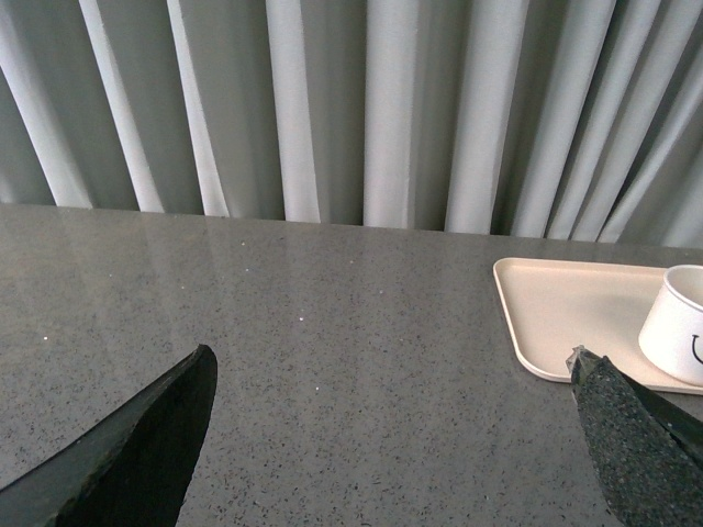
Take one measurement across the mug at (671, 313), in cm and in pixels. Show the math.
True span: about 10.2 cm
Endpoints: (671, 268), (671, 374)
Span in the image = 374 - 268 = 106 px
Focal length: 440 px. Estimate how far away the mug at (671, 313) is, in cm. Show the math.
Depth = focal length * true span / span in the image = 440 * 10.2 / 106 = 42.3 cm
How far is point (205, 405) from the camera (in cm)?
9.4
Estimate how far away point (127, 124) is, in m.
0.641
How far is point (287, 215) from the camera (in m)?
0.725
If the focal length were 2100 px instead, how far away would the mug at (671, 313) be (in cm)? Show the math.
Depth = focal length * true span / span in the image = 2100 * 10.2 / 106 = 202.1 cm
